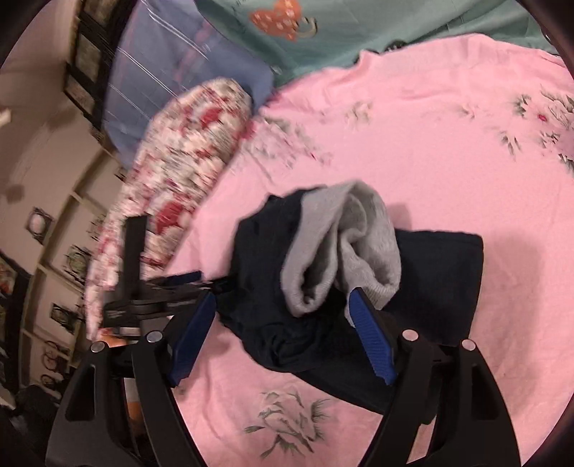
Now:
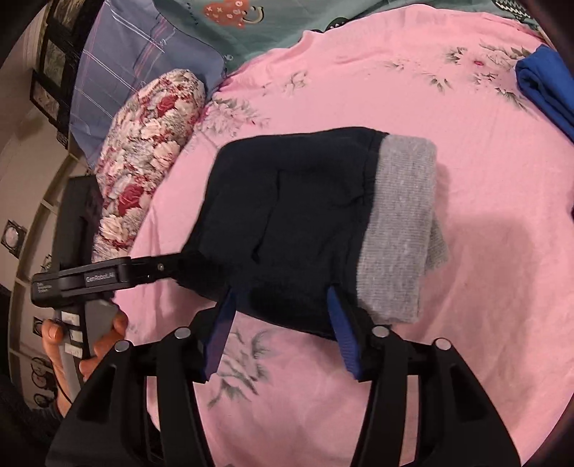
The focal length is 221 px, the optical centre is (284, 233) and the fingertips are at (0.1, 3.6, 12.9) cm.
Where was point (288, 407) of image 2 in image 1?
[341, 464]
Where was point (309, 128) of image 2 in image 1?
[377, 176]
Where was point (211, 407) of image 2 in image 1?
[264, 457]
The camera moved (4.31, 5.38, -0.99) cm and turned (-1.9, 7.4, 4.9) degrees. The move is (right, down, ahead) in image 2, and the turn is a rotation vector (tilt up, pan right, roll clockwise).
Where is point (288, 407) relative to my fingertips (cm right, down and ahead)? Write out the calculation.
In image 1: (341, 464)
Lens distortion: too large to triangulate
Depth: about 11.7 cm
Right of the camera: about 0.3 cm
Down from the camera: about 11.9 cm
From the fingertips = (right, down, depth) - fingertips = (0.3, 11.9, 11.7) - (0.1, 3.6, 12.9) = (0.2, 8.3, -1.2) cm
Would closing now pinch that exact spot? no
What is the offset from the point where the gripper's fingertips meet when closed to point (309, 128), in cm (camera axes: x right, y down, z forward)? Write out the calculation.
In image 1: (377, 176)
Lens distortion: too large to triangulate
Depth: about 26.0 cm
Right of the camera: about 3.1 cm
Down from the camera: about -13.6 cm
From the fingertips = (right, down, depth) - fingertips = (3.1, -13.6, 26.0) - (0.1, 3.6, 12.9) = (3.0, -17.2, 13.1) cm
Would closing now pinch that exact spot? no
